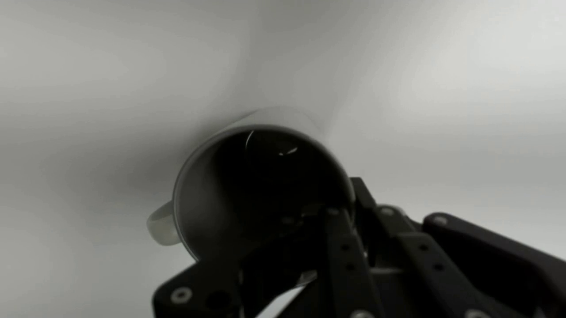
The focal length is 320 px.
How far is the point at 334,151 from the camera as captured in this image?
26.6 centimetres

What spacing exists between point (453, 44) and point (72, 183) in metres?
0.322

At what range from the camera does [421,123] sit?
260mm

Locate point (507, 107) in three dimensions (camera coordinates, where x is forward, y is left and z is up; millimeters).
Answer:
(258, -176, 42)

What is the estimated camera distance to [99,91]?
0.250 metres

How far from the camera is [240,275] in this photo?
9.4 centimetres

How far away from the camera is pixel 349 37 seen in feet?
0.793

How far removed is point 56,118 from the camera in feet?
0.838

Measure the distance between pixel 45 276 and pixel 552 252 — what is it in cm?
45.9

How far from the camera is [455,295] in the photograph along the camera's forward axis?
0.250 ft

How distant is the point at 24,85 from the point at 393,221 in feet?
0.927

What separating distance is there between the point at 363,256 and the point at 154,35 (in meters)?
0.223

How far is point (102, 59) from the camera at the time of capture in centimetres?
24.4

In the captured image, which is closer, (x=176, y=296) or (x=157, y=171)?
(x=176, y=296)

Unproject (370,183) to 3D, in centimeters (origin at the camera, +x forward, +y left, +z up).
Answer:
(27.4, -7.2, -2.0)

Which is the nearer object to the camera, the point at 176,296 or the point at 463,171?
the point at 176,296

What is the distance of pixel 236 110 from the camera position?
10.06 inches

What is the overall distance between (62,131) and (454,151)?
31.7cm

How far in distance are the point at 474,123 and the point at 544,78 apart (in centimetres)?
6.0

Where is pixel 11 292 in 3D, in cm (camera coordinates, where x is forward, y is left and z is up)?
(29.9, 25.2, -12.1)
